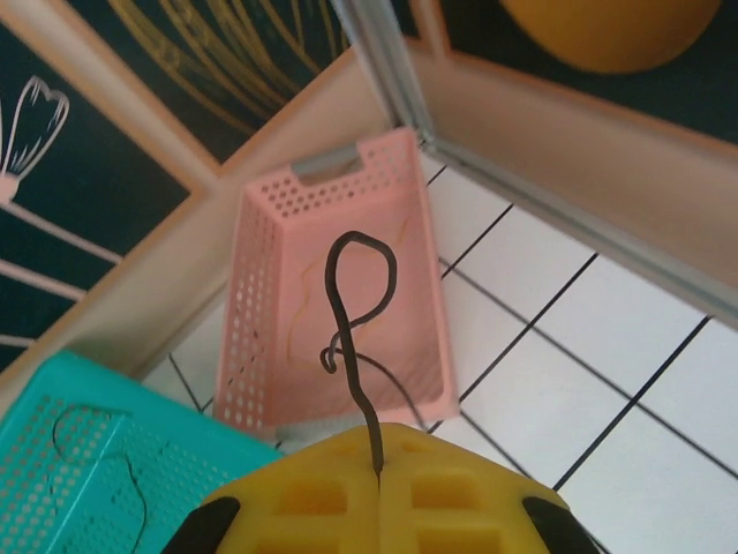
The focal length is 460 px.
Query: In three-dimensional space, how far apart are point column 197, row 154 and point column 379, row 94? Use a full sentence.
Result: A string stretched from point column 197, row 154 to point column 379, row 94 would measure 0.245 m.
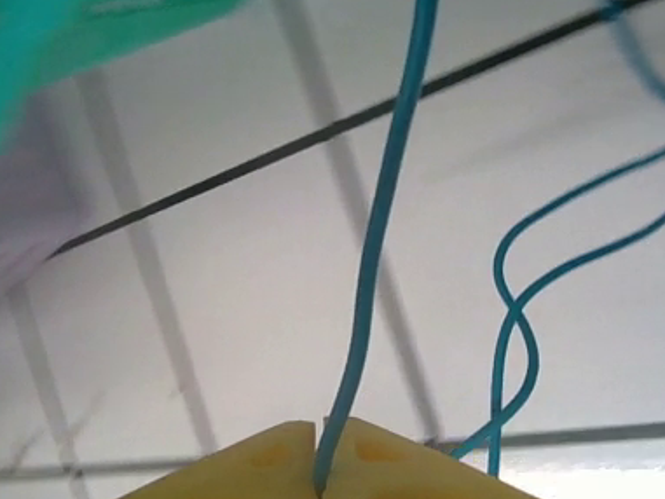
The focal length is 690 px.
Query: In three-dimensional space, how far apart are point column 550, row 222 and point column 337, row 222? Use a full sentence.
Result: A string stretched from point column 550, row 222 to point column 337, row 222 would measure 0.065 m.
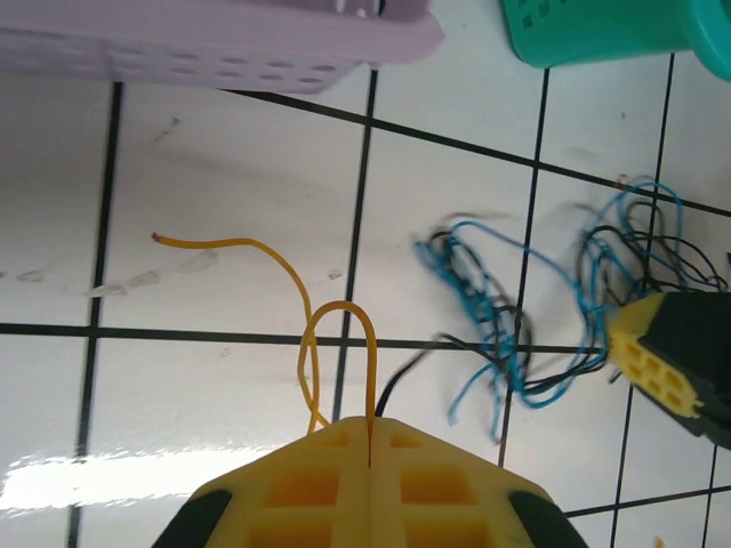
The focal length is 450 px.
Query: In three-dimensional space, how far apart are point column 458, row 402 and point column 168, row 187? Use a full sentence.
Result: A string stretched from point column 458, row 402 to point column 168, row 187 would measure 0.169 m.
